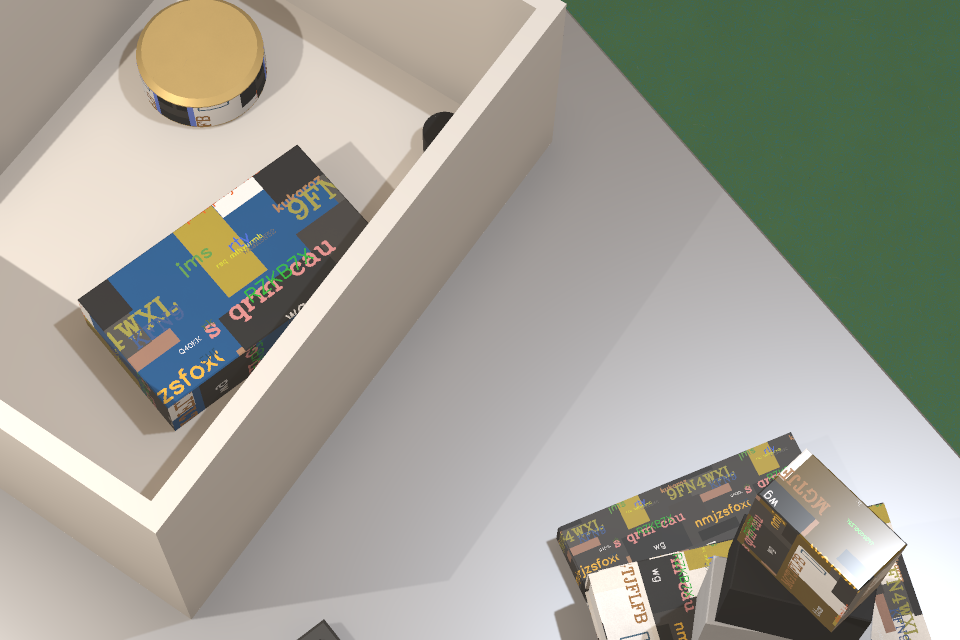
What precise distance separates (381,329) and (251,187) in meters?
0.136

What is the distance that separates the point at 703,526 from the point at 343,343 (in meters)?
0.248

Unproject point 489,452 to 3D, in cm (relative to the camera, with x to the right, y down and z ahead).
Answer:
(0.6, 8.3, 127.4)

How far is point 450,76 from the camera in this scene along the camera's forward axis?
1346 millimetres

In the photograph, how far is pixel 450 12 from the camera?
4.183 ft

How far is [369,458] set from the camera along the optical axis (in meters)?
1.271

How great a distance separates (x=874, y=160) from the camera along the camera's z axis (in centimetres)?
228.0

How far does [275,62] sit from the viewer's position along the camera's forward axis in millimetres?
1382

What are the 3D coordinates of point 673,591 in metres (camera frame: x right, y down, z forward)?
(0.113, 0.159, 1.182)

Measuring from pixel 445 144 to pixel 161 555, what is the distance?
284 millimetres

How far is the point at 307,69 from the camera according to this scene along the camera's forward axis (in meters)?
1.380

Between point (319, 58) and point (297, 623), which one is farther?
point (319, 58)

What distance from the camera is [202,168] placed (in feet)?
4.423

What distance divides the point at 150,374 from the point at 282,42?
0.274m

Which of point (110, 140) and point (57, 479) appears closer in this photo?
point (57, 479)

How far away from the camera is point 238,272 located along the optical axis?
4.178ft

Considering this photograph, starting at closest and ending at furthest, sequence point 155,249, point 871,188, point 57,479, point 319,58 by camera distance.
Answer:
1. point 57,479
2. point 155,249
3. point 319,58
4. point 871,188

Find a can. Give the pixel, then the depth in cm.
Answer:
(201, 62), 134.1 cm
